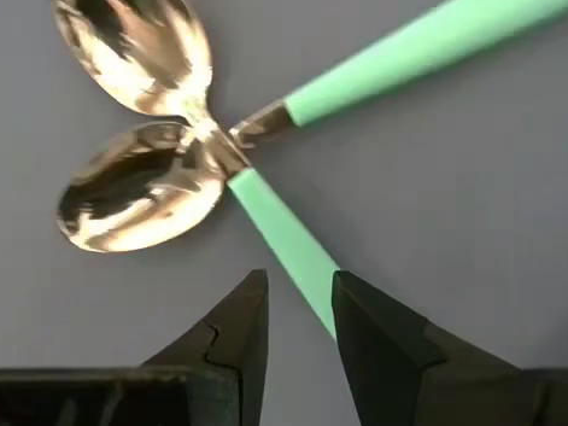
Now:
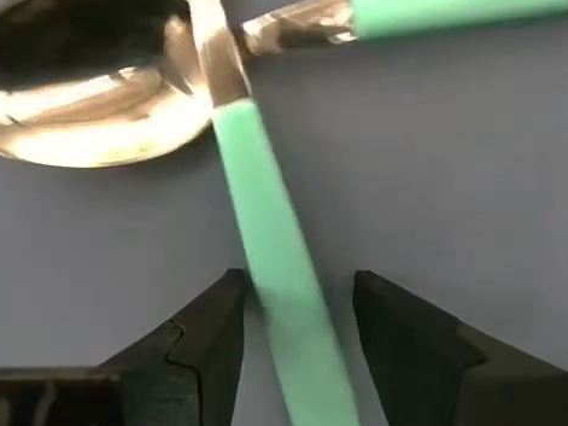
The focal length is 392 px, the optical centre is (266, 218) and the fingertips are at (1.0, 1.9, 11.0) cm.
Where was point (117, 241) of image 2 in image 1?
[179, 292]
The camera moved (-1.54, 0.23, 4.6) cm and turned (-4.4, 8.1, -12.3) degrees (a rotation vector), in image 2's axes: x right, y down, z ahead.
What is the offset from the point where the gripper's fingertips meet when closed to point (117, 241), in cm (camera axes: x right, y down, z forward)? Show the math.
Match in image 1: (179, 292)
Lens distortion: small
With the camera's turn undone = (179, 292) rotated by (4.4, -8.1, 12.3) degrees = (109, 237)
Parallax in x = 109 − 117 = -8 px, too small to triangulate
Depth by eye ≈ 10.2 cm
Right of the camera = (x − centre x) × depth / focal length = (117 − 266) × 10.2 / 392 = -3.9 cm
Down from the camera = (y − centre y) × depth / focal length = (241 − 218) × 10.2 / 392 = 0.6 cm
Offset = (right, down, depth) − fingertips = (-3.9, 0.6, 10.2) − (1.0, 1.9, 11.0) = (-4.9, -1.3, -0.8) cm
Between the fingers? maybe
